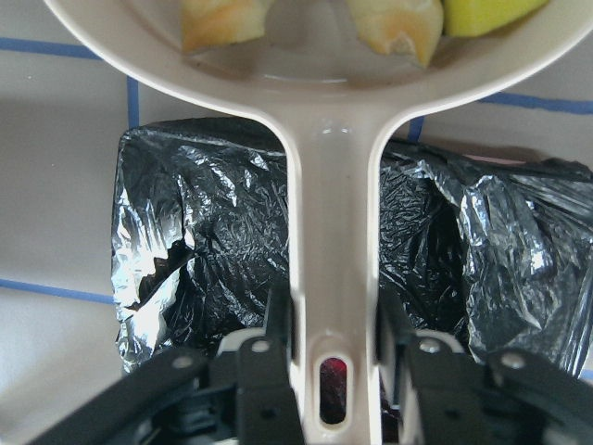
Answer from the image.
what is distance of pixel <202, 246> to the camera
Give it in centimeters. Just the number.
33
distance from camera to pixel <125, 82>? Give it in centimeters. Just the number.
37
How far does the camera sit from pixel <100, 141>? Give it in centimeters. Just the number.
39
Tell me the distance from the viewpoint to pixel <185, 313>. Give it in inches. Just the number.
14
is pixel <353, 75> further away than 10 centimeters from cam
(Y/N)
Y
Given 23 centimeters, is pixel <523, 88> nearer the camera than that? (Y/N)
N
